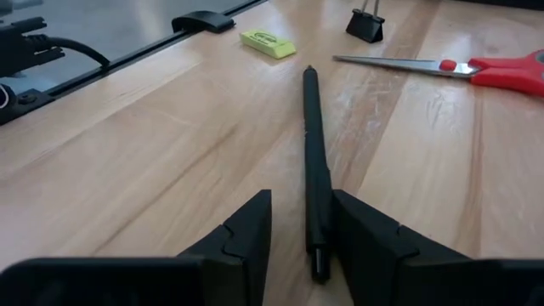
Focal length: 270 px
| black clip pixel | (x=365, y=25) |
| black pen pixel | (x=314, y=179) |
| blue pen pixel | no blue pen in this image |
